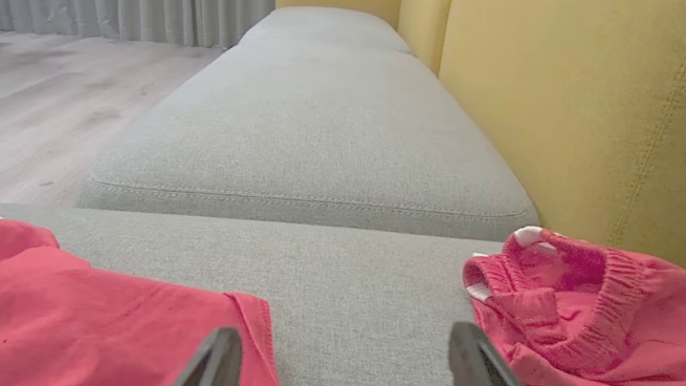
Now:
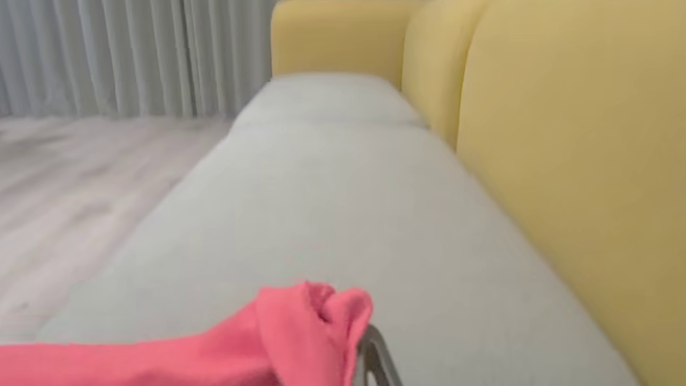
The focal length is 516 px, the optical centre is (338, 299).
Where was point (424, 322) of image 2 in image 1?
[388, 149]
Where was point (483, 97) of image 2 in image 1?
[461, 25]
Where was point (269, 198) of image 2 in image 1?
[277, 80]
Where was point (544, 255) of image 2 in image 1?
[489, 141]
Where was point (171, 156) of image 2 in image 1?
[173, 78]
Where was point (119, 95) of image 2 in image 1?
[122, 19]
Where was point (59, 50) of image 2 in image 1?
out of view
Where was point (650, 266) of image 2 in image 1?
[549, 123]
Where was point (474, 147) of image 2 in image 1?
[451, 70]
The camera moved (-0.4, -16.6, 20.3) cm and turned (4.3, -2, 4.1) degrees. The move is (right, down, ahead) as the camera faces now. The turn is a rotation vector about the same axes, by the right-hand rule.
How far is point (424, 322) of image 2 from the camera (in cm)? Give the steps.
Match in image 1: (388, 149)
Lens distortion: small
Without the rotation = (388, 149) rotated by (-4.3, 2, -4.1) degrees = (396, 186)
Parallax in y = 186 − 322 = -136 px
Pixels from centre = 186 − 299 = -113 px
Depth = (focal length × move down − pixels from centre × move ahead) ÷ parallax = (516 × (-16.6) − (-113) × 20.3) ÷ (-136) = (-8565.6 − (-2293.9)) ÷ (-136) = -6271.7 ÷ (-136) = 46.1 cm
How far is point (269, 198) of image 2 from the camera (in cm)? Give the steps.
Match in image 1: (277, 80)
Lens distortion: small
Without the rotation = (277, 80) rotated by (-4.3, 2, -4.1) degrees = (283, 129)
Parallax in y = 129 − 198 = -69 px
Pixels from centre = 129 − 299 = -170 px
Depth = (focal length × move down − pixels from centre × move ahead) ÷ parallax = (516 × (-16.6) − (-170) × 20.3) ÷ (-69) = (-8565.6 − (-3451)) ÷ (-69) = -5114.6 ÷ (-69) = 74.1 cm
